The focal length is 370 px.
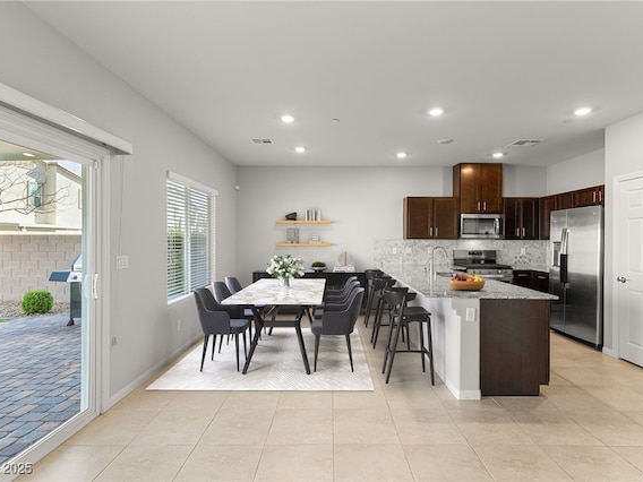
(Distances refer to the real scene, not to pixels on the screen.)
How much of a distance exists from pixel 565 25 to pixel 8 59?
331cm

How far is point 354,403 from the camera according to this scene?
3084 mm

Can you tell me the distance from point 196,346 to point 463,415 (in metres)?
3.31

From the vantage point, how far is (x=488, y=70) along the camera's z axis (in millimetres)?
2940

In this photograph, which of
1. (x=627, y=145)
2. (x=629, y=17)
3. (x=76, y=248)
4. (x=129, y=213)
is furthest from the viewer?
(x=627, y=145)

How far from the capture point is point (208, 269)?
5.69m

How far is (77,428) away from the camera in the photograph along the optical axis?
8.78 feet

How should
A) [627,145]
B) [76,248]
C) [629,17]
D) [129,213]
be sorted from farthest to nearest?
1. [627,145]
2. [129,213]
3. [76,248]
4. [629,17]

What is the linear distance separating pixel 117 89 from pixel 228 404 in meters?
2.79

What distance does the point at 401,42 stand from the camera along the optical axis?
2522 millimetres

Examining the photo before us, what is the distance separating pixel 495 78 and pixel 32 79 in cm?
334

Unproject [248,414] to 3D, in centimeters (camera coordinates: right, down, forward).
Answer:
(-57, 136, 291)

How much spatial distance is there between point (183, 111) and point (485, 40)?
117 inches

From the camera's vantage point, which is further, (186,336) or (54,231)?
(186,336)

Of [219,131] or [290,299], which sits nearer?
[290,299]

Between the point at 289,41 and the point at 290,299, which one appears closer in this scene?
the point at 289,41

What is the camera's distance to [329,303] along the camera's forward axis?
4.72 metres

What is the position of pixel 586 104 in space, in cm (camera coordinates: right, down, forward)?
(264, -136, 362)

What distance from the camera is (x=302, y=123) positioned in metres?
4.34

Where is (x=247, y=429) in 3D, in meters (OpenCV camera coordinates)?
(-0.54, 1.37, 2.69)

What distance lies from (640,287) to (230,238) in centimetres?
573

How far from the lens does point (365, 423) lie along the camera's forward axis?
2.74 m

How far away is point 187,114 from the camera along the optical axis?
4080mm
